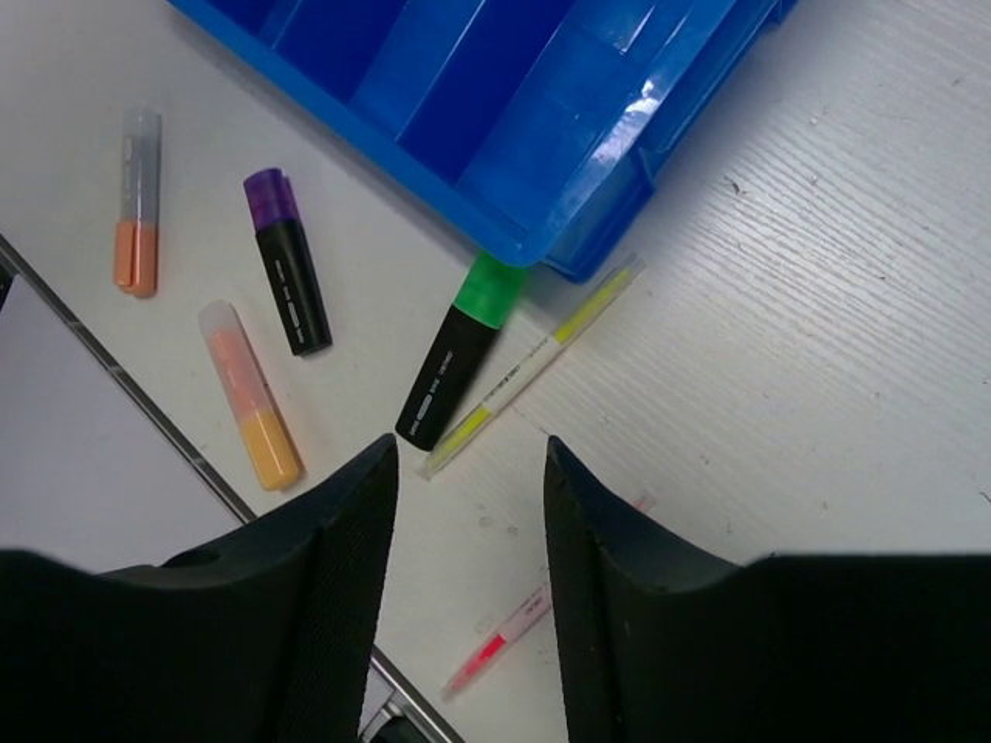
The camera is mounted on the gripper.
[request] I need to know whether the green-black highlighter at [486, 297] is less than 200 millimetres from the hand's fingertips. Answer yes or no.
[reply] yes
[request] Robot, how far are your fingertips from the pink-white pen at [534, 607]? Reply in plain English.
[reply] It's 176 millimetres.
[request] Depth reading at the blue tray at [531, 116]? Reply in plain English.
[reply] The blue tray at [531, 116] sits about 287 millimetres away.
[request] On which side, left or right, of the fingers is the blue tray at [531, 116]? Reply in plain English.
[reply] Right, as far as I can tell.
